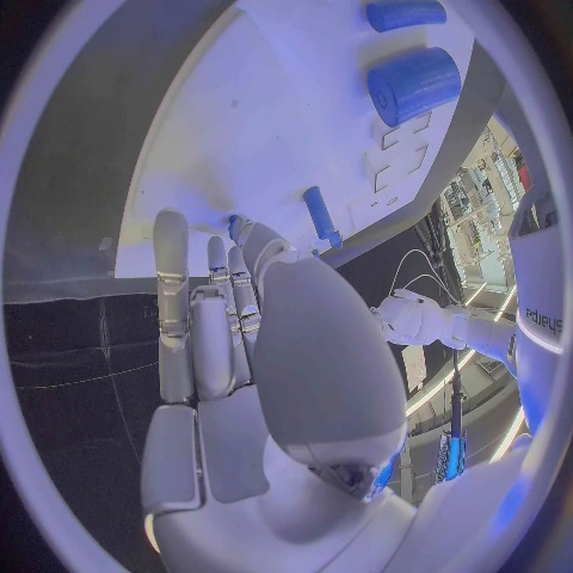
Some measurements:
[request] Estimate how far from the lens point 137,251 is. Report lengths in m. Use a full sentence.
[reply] Seen from the camera, point 137,251 lies at a depth of 0.120 m.
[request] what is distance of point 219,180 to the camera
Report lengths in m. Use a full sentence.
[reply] The depth of point 219,180 is 0.103 m.
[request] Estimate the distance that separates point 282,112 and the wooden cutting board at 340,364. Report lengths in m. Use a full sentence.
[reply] I don't see a wooden cutting board.
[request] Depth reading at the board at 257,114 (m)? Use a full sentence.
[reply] In this image, the depth of the board at 257,114 is roughly 0.071 m.
